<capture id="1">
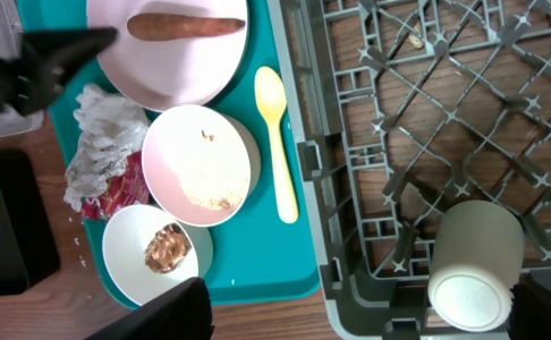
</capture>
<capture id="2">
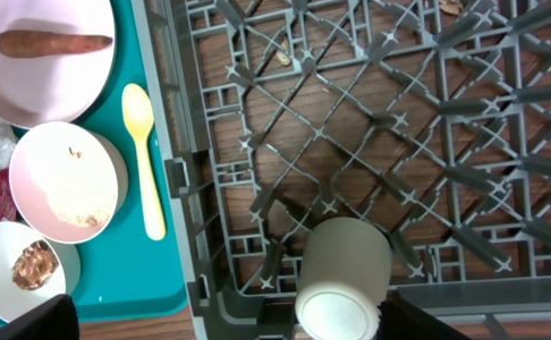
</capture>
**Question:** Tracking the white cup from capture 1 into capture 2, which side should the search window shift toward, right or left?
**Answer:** Left

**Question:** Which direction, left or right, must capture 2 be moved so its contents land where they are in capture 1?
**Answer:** Right

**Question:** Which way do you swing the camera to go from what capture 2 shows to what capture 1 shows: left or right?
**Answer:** Left

